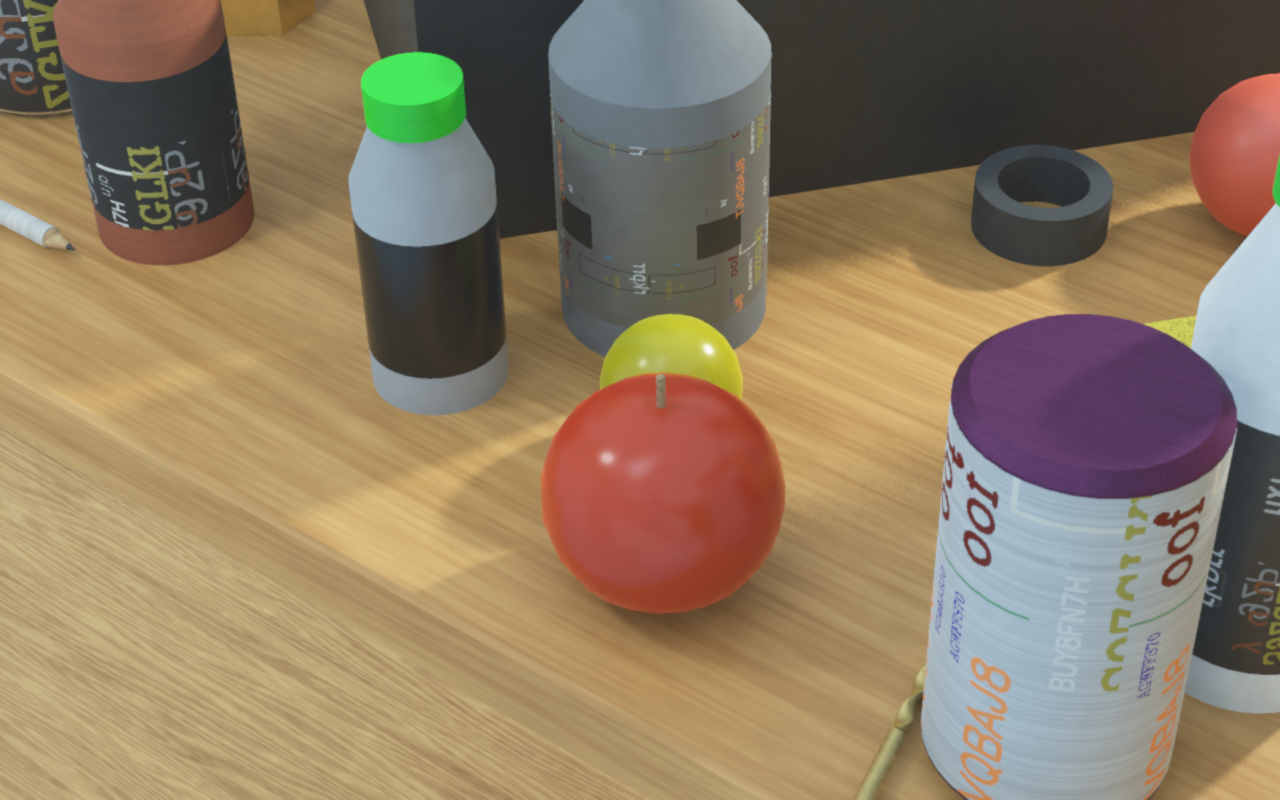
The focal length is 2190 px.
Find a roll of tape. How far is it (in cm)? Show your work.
Position in the image: (1039, 225)
Endpoints: (973, 198), (1109, 213)
Span in pixels = √((1109 − 973)² + (213 − 198)²) = 137 px
Actual span ≈ 4.6 cm
Distance = focal length × actual span / span in pixels = 2190 × 4.6 / 137 = 73.5 cm
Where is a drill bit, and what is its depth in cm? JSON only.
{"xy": [891, 743], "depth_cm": 57.9}
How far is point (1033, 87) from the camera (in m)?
0.788
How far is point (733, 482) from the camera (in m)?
0.590
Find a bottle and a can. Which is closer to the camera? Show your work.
Bottle: pixel (427, 240), depth ≈ 65.5 cm
Can: pixel (1072, 558), depth ≈ 49.9 cm
Comparison: 49.9 < 65.5
Closer: can
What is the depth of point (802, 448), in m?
0.682
